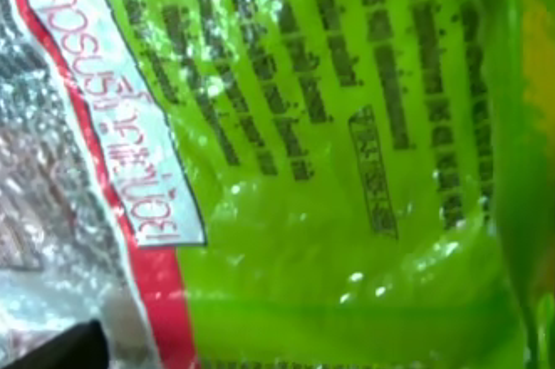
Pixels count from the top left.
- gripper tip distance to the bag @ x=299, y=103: 1.8 inches
